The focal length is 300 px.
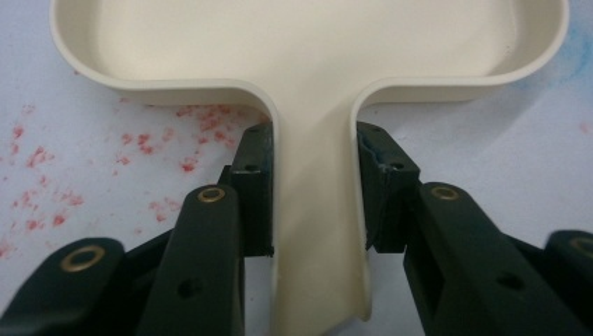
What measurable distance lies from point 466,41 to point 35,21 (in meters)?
0.177

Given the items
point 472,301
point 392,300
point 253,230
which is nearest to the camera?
point 472,301

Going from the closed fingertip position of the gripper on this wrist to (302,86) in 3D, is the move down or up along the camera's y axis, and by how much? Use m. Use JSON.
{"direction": "up", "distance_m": 0.025}

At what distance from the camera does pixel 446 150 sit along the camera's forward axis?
0.114 metres

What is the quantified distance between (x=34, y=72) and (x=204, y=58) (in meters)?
0.078

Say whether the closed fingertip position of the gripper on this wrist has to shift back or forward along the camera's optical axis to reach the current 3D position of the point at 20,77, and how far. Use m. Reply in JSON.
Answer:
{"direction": "forward", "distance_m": 0.019}

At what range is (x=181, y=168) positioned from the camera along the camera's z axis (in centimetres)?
11.7

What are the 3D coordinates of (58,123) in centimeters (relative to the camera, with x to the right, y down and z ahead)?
(-9.7, -1.8, 12.2)

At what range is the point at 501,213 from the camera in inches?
4.31

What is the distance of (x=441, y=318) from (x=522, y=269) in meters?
0.018

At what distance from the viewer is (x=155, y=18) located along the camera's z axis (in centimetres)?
11.3

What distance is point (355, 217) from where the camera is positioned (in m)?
0.092

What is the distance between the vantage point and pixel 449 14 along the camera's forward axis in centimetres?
11.3

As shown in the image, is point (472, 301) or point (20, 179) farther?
point (20, 179)

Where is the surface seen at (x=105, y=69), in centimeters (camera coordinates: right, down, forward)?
(-6.7, -3.5, 10.5)

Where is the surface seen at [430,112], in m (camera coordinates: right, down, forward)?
(0.052, -0.022, 0.117)

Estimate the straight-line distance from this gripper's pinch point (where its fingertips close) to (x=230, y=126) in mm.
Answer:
35

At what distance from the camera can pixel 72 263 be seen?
0.051 m

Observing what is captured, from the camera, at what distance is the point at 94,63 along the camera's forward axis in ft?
0.337

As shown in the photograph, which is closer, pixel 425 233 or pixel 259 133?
pixel 425 233

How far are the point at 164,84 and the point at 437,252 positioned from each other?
0.083 m

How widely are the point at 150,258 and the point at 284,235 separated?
4.4 cm

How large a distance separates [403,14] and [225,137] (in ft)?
0.270

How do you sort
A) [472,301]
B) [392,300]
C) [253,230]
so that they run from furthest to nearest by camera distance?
[392,300]
[253,230]
[472,301]

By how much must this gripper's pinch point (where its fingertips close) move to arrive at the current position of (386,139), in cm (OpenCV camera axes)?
(2.1, -0.4, -2.0)

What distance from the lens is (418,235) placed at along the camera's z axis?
0.236ft
